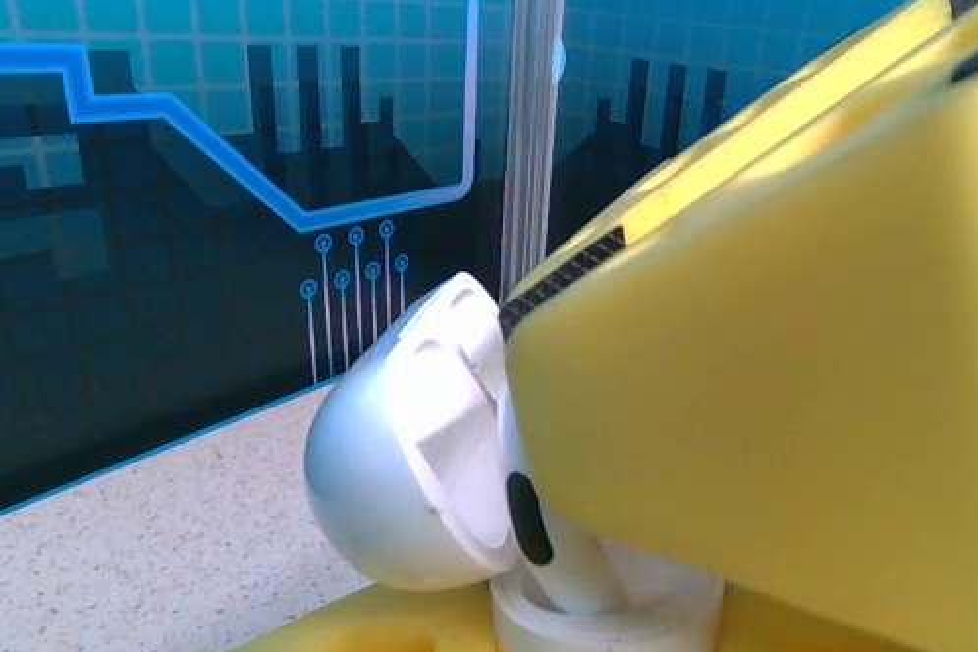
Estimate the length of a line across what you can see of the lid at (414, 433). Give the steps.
True size ≈ 1.7 cm
Edges: (307, 441), (497, 428)
Size in the image = √((497 − 307)² + (441 − 428)²) = 190 px
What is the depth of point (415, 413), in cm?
6.1
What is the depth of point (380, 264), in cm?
75.4
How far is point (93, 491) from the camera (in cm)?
53.2
